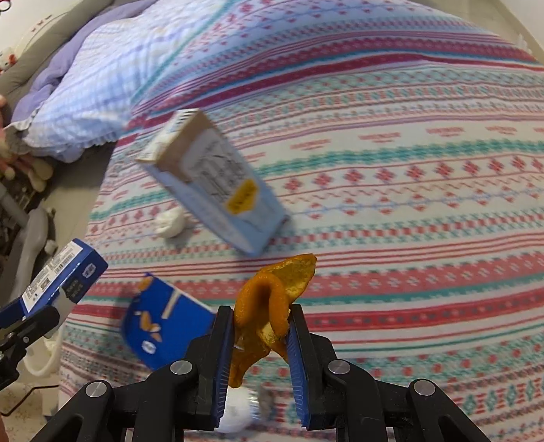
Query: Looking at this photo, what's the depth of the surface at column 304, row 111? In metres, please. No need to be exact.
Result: 0.29
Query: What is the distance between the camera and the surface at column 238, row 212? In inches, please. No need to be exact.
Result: 7
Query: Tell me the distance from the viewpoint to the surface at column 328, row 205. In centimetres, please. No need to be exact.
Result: 22
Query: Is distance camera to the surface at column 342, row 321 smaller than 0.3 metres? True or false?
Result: True.
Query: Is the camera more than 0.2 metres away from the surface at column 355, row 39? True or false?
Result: True.
